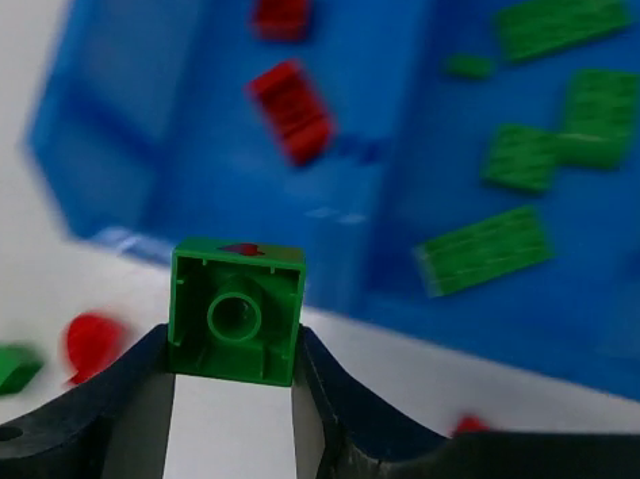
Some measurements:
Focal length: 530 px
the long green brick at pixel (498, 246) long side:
7 centimeters
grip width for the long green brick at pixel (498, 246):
3 centimeters
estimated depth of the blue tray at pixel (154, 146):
34 centimeters
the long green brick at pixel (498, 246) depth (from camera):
29 centimeters
